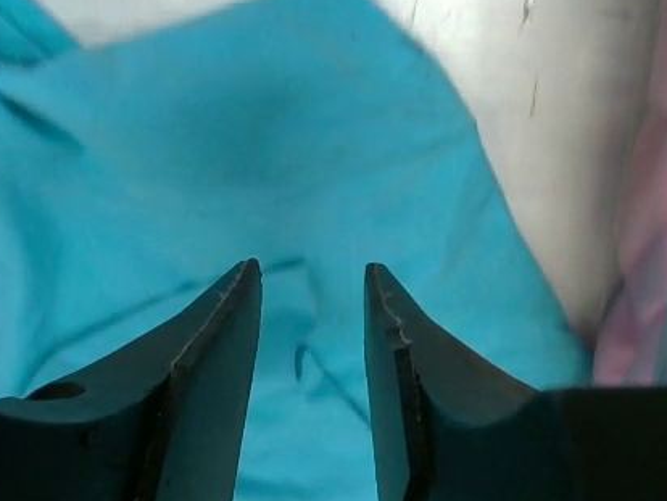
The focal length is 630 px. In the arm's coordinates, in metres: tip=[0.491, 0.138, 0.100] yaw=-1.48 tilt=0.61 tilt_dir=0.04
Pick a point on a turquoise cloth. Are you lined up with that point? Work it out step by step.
Turquoise cloth: pixel (34, 192)
Spot straight below the gripper: (311, 196)
Offset right in the picture ≈ -0.093 m
Offset up in the picture ≈ 0.002 m
Picture right, in the arm's axes = (cos(yaw), sin(yaw)) = (cos(-1.48), sin(-1.48)) = (0.091, -0.996)
Picture up, in the arm's axes = (-sin(yaw), cos(yaw)) = (0.996, 0.091)
Move = offset right × picture right + offset up × picture up = -0.093 × (0.091, -0.996) + 0.002 × (0.996, 0.091) = (-0.006, 0.093) m
Goal = tip + move = (0.491, 0.138) + (-0.006, 0.093) = (0.485, 0.231) m
Distance to move = √((-0.006)² + 0.093²) = 0.093 m
Lined up (within 0.02 m)? 0.093 ≥ 0.02, so no
